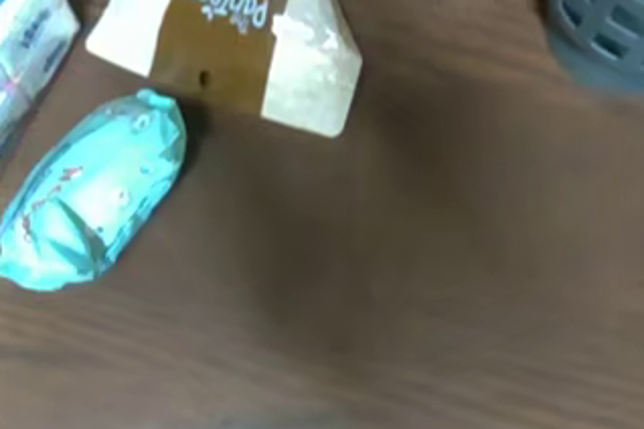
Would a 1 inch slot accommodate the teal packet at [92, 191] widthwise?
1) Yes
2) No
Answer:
2
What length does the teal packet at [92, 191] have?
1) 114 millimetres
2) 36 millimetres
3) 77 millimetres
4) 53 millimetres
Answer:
1
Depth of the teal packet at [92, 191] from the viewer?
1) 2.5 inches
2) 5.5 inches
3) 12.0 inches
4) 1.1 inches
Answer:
3
